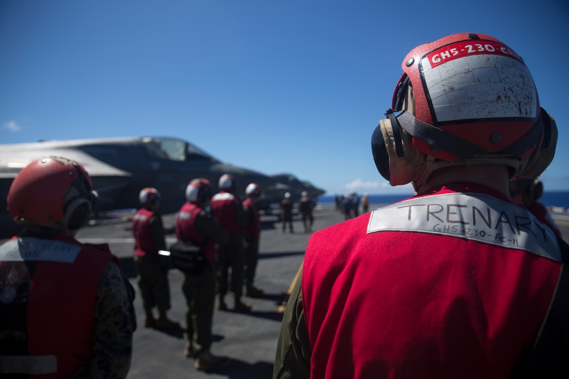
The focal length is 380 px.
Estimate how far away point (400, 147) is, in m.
0.586
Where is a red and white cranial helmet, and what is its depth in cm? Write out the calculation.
Position in the image: (464, 111)
Endpoints: (380, 121), (539, 103)
Span in pixels = √((539 - 380)² + (121 - 103)²) = 160 px
Actual span ≈ 23.3 cm
Distance from the camera = focal length × actual span / span in pixels = 380 × 23.3 / 160 = 55.3 cm
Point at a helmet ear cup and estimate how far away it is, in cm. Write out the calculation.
Position in the image: (541, 149)
Endpoints: (531, 177), (552, 117)
Span in pixels = √((552 - 531)² + (177 - 117)²) = 64 px
Actual span ≈ 10.0 cm
Distance from the camera = focal length × actual span / span in pixels = 380 × 10.0 / 64 = 59.4 cm
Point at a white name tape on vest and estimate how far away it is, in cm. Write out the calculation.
Position in the image: (468, 222)
Endpoints: (372, 212), (553, 234)
Span in pixels = √((553 - 372)² + (234 - 212)²) = 182 px
Actual span ≈ 23.6 cm
Distance from the camera = focal length × actual span / span in pixels = 380 × 23.6 / 182 = 49.3 cm
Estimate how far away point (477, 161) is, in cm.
53.7
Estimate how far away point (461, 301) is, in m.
0.435
